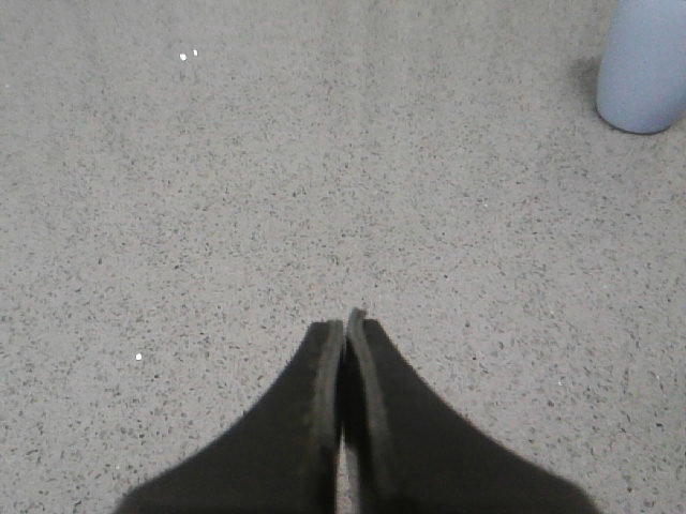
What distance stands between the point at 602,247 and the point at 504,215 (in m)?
0.059

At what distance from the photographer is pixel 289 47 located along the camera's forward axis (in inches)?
18.54

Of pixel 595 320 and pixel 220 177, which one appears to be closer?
pixel 595 320

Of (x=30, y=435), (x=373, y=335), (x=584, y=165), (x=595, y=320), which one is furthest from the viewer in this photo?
(x=584, y=165)

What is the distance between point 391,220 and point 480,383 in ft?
0.382

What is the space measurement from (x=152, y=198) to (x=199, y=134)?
7.0 centimetres

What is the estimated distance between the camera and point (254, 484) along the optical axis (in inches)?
2.37

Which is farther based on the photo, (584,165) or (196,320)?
(584,165)

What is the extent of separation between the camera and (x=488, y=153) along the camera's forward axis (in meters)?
0.371

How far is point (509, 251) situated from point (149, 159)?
257 mm

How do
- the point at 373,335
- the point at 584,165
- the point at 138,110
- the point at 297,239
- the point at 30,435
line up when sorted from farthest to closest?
1. the point at 138,110
2. the point at 584,165
3. the point at 297,239
4. the point at 30,435
5. the point at 373,335

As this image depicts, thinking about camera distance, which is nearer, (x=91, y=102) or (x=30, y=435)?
(x=30, y=435)

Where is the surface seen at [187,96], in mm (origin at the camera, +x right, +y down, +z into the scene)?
(-128, -111, 429)

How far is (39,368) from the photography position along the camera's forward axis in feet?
0.915

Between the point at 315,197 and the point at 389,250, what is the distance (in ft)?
0.215

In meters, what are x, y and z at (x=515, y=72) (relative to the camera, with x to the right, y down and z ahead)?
(0.140, -0.132, 0.432)

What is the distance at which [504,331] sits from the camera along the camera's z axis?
28.2 centimetres

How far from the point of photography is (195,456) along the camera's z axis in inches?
2.68

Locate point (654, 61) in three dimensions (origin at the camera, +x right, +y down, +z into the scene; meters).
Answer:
(0.194, -0.107, 0.331)

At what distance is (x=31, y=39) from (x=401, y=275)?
0.432 meters

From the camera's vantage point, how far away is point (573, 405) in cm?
25.5

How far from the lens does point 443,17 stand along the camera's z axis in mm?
492

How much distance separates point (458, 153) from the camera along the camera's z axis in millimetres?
373
